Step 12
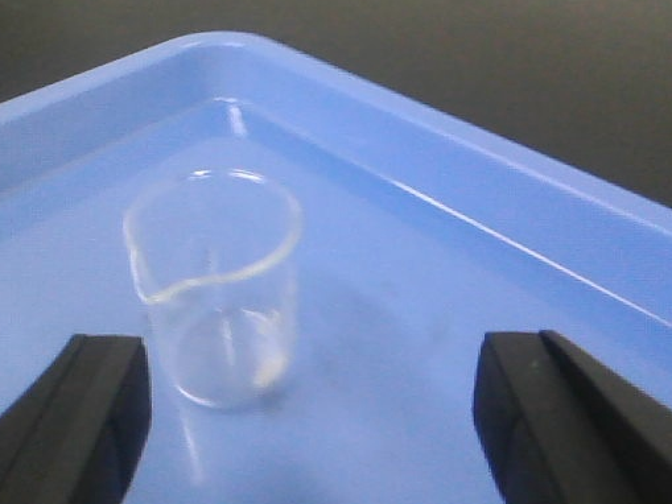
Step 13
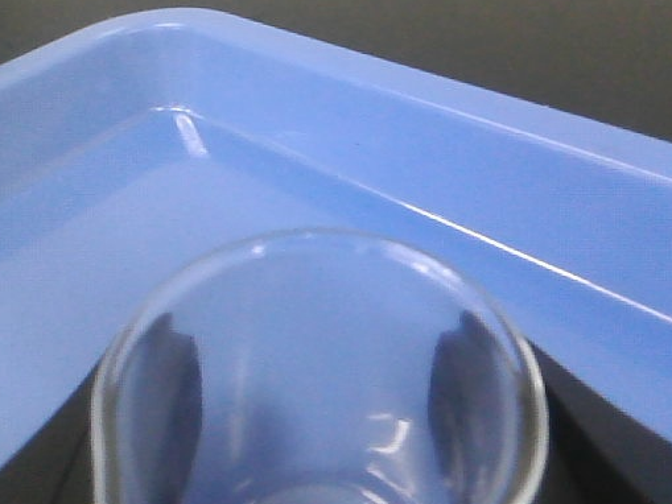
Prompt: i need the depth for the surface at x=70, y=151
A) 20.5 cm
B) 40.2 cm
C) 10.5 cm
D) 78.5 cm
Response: A)

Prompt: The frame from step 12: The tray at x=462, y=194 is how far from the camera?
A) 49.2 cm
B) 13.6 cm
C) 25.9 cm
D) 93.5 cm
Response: C)

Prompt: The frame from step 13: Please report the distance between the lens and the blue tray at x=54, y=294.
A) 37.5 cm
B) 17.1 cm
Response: B)

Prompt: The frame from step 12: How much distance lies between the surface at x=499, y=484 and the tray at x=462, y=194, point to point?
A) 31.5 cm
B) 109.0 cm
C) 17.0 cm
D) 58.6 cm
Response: C)

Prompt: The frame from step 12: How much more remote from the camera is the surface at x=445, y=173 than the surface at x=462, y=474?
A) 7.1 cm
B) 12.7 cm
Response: A)

